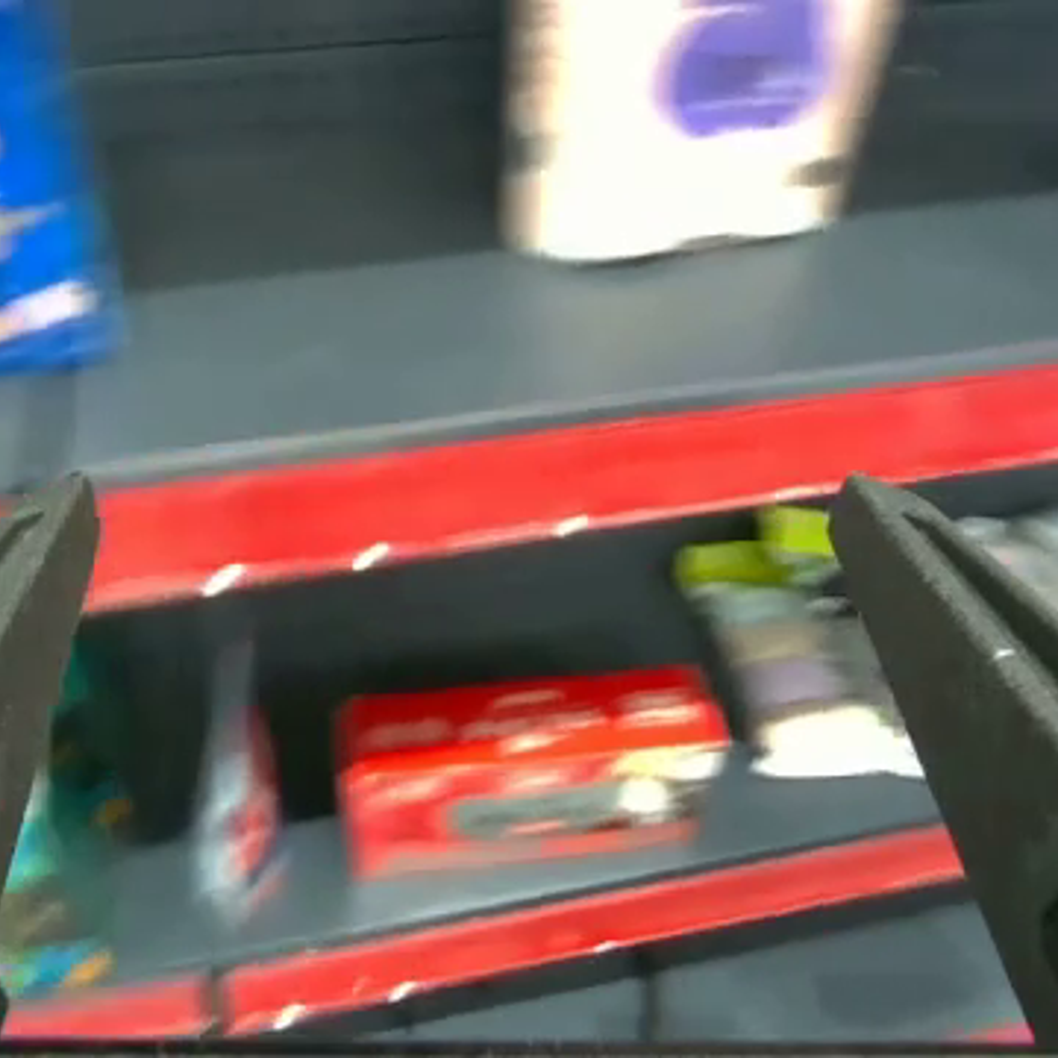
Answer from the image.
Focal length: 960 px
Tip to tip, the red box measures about 0.252 meters.
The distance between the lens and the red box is 0.613 meters.
